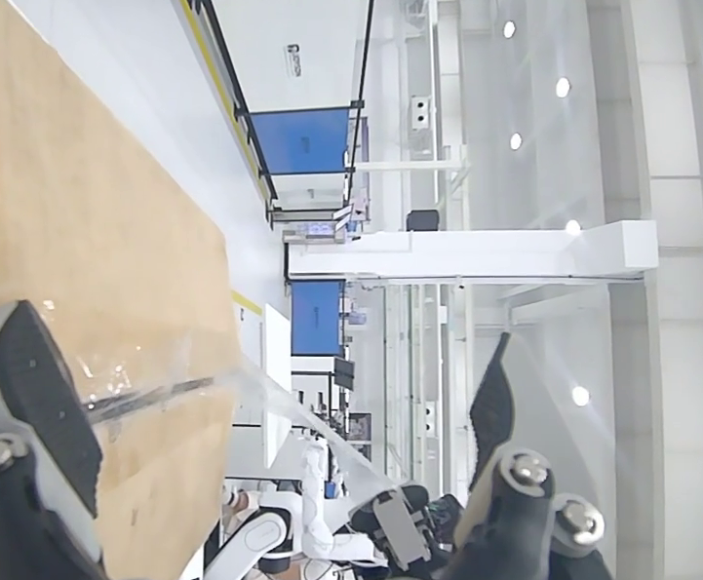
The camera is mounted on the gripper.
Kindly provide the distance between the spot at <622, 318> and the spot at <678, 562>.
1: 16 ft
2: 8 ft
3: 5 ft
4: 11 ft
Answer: 2
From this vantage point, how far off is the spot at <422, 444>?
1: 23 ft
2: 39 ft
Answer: 1
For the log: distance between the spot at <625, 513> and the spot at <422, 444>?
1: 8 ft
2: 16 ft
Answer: 1
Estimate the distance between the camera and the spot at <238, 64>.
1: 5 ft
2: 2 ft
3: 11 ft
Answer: 3
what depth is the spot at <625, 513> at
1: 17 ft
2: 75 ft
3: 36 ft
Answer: 1
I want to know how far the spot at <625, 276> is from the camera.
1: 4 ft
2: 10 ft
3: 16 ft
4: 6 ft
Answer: 3
